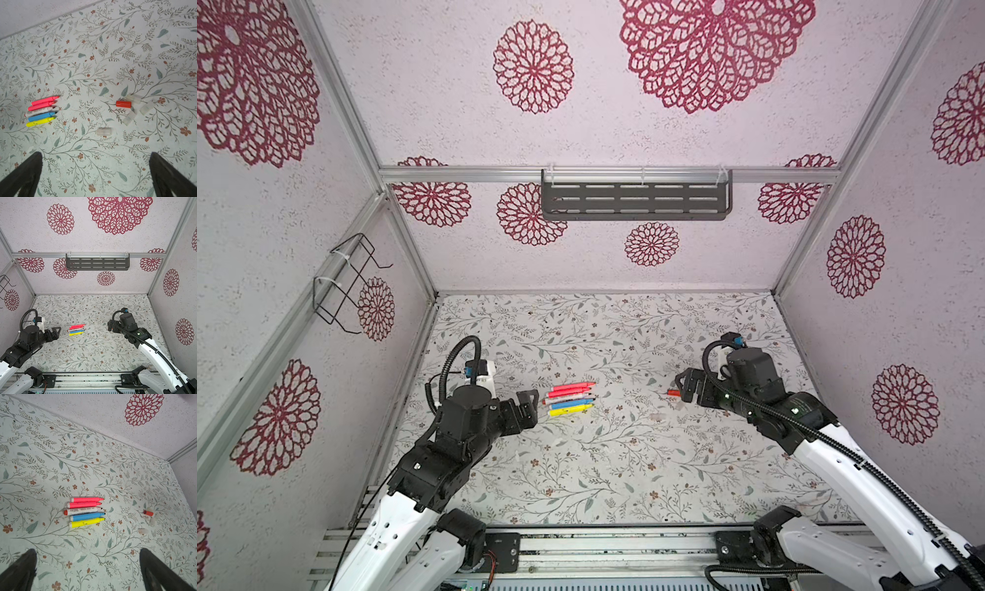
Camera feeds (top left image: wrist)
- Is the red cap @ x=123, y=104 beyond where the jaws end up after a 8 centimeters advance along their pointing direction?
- Yes.
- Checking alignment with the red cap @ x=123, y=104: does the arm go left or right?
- Right.
